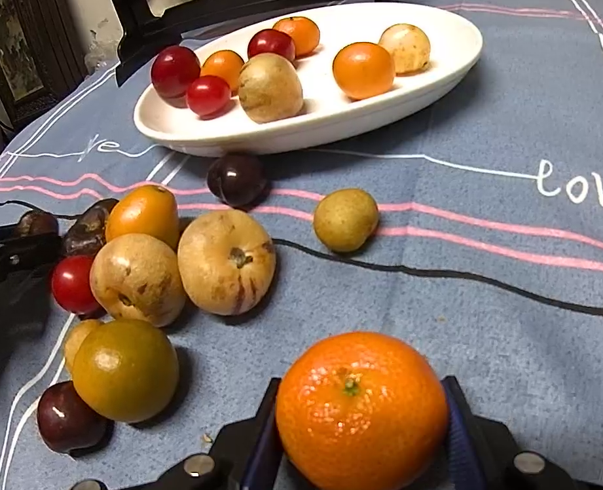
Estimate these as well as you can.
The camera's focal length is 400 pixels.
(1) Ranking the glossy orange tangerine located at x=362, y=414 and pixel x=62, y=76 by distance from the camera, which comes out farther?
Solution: pixel x=62, y=76
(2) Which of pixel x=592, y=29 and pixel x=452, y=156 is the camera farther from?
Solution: pixel x=592, y=29
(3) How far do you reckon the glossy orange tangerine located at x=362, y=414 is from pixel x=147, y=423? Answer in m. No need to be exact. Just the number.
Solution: 0.10
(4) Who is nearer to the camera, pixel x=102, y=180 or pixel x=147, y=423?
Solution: pixel x=147, y=423
